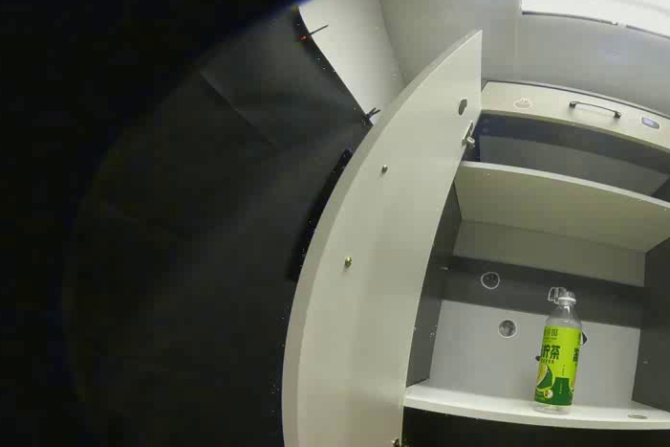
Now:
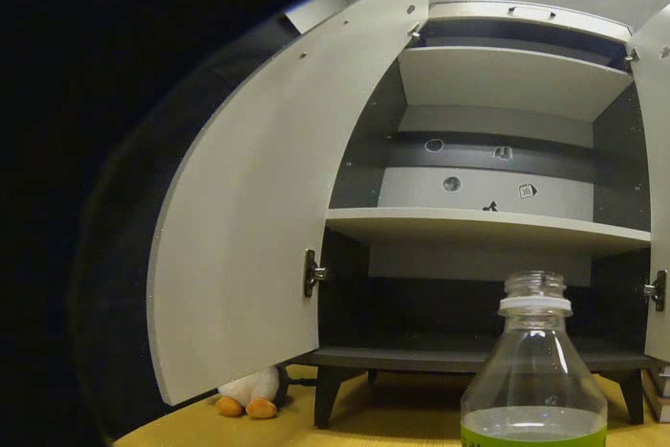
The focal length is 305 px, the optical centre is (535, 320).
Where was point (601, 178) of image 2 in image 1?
[649, 322]
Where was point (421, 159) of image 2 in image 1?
[477, 295]
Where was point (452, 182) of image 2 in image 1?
[507, 326]
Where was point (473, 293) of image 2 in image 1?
[523, 433]
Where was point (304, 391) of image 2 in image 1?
out of view
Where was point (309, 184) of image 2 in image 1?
[387, 391]
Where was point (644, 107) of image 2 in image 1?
out of view
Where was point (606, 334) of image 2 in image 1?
out of view
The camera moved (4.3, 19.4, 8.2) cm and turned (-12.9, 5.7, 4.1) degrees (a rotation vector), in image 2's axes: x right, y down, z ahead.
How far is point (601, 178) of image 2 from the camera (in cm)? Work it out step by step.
Match in image 1: (649, 322)
Lens distortion: too large to triangulate
Depth ~ 58.0 cm
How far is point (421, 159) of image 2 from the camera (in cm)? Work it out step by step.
Match in image 1: (477, 295)
Lens distortion: too large to triangulate
Depth ~ 53.9 cm
